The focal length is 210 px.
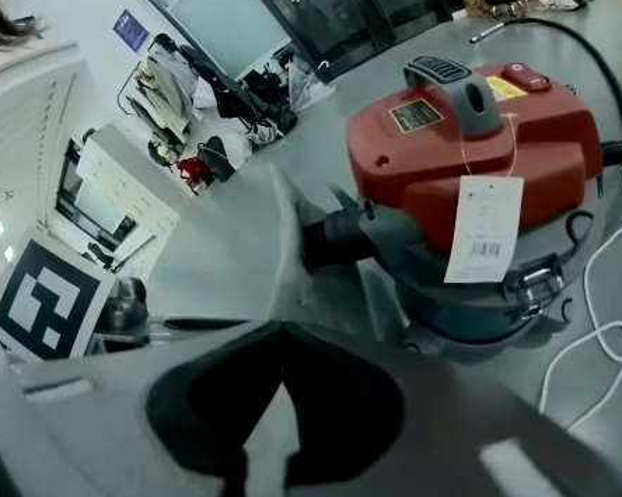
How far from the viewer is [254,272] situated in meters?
0.905

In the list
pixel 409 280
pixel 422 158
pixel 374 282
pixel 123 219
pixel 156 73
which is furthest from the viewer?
pixel 123 219

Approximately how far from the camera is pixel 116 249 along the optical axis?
4.323 metres

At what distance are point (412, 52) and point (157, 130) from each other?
257.7cm

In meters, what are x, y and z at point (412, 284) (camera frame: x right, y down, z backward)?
(0.102, 0.038, -0.209)

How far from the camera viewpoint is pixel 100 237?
13.140 ft

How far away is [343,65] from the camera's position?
5.910ft

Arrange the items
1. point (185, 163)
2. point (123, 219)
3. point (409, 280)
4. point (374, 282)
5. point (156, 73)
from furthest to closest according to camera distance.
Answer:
1. point (123, 219)
2. point (185, 163)
3. point (156, 73)
4. point (374, 282)
5. point (409, 280)

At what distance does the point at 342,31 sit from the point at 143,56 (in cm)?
205.0

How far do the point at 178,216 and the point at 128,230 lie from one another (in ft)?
9.281

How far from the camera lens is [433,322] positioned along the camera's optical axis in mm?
331

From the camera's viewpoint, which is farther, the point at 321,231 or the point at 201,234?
the point at 201,234

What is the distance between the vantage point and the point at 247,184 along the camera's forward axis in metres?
1.526

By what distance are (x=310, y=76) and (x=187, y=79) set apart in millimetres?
1137

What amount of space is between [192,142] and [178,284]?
1.497 meters

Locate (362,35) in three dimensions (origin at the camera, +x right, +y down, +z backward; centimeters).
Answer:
(61.5, -215.5, -154.6)

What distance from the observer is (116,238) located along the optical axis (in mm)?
4129

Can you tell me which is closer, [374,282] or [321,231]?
[321,231]

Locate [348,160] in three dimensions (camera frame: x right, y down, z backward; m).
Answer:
(0.183, -0.412, -0.946)

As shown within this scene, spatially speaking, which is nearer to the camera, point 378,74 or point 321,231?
point 321,231

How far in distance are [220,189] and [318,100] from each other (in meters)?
1.299

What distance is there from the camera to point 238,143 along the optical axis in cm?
179.3

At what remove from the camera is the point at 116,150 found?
1.812 m
